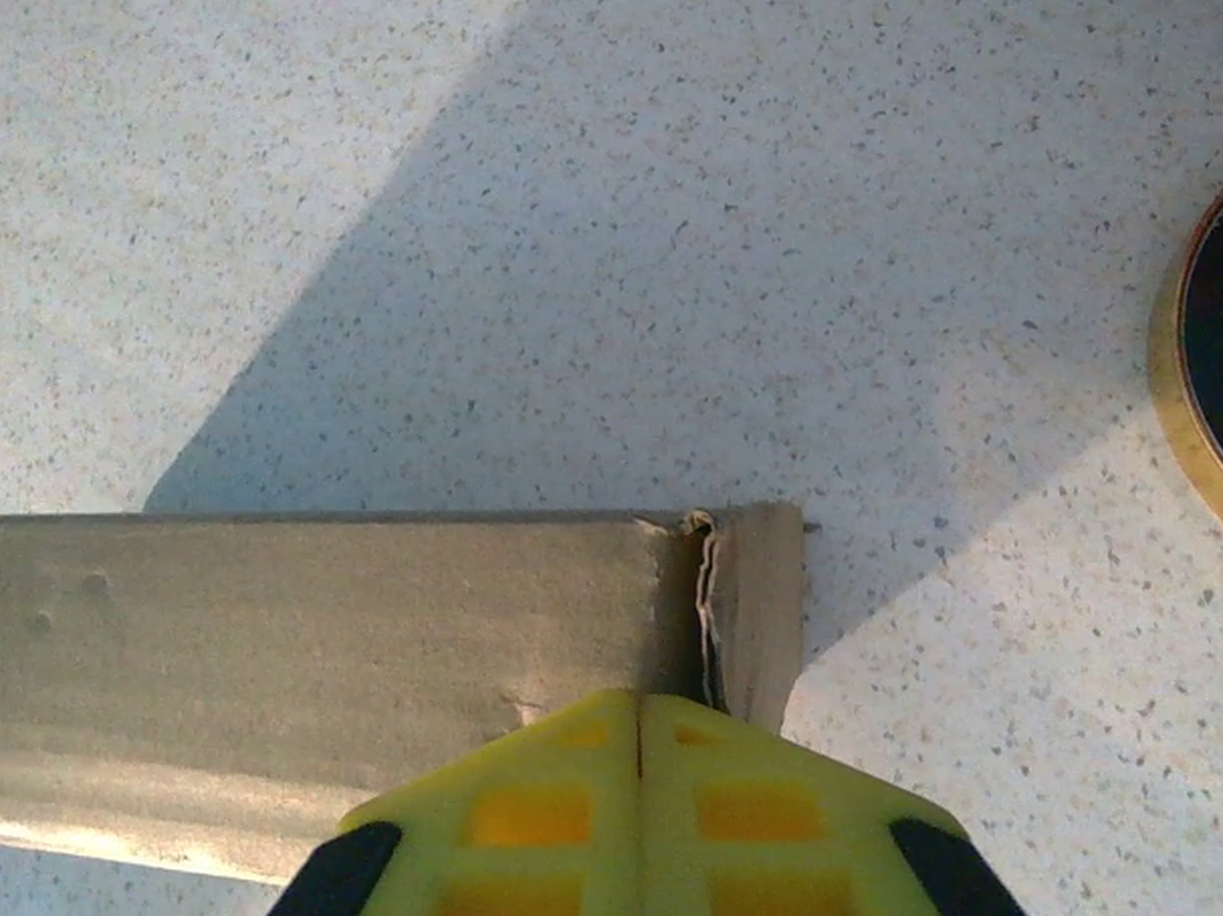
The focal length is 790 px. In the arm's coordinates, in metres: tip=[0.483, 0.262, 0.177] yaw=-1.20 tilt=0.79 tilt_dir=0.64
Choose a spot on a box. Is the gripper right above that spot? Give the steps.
Box: pixel (305, 638)
Going straight down, the gripper lands at: (778, 704)
Error right in the picture ≈ -0.060 m
Error up in the picture ≈ 0.014 m
Picture right, in the arm's axes = (cos(yaw), sin(yaw)) = (cos(-1.20), sin(-1.20)) = (0.362, -0.932)
Picture up, in the arm's axes = (-sin(yaw), cos(yaw)) = (0.932, 0.362)
Move = error right × picture right + error up × picture up = -0.060 × (0.362, -0.932) + 0.014 × (0.932, 0.362) = (-0.009, 0.061) m
New position = tip + move = (0.483, 0.262) + (-0.009, 0.061) = (0.474, 0.323) m
Length of the move = √((-0.009)² + 0.061²) = 0.062 m
Lined up (within 0.02 m)? 0.062 ≥ 0.02, so no
